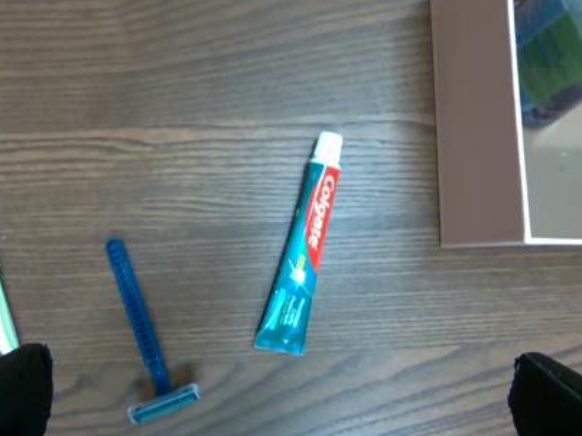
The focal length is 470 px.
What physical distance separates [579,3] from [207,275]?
266mm

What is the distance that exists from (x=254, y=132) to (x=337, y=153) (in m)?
0.06

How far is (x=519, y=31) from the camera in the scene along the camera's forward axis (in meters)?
0.29

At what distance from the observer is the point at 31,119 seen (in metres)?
0.31

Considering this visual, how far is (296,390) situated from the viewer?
0.31 m

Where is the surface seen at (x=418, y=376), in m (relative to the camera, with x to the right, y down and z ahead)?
(0.085, 0.106, 0.318)

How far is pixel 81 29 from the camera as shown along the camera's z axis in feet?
1.05

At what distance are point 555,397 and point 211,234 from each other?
0.25m

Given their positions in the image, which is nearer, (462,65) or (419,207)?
(462,65)

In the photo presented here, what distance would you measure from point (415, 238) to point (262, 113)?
137 mm

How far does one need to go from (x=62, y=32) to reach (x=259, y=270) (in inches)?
8.49

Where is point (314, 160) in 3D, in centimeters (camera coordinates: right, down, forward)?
(1.5, -3.7, 30.6)

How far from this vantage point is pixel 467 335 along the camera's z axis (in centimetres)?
32.3

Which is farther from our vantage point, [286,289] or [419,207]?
[419,207]

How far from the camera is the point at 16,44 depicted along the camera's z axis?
317 millimetres

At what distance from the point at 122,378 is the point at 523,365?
0.27 metres

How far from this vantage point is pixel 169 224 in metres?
0.31

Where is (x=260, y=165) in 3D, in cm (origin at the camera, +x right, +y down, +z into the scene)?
(-2.1, -3.6, 32.2)

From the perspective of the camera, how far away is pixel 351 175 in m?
0.33

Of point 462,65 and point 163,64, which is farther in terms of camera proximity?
point 163,64

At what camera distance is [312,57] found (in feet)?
1.09
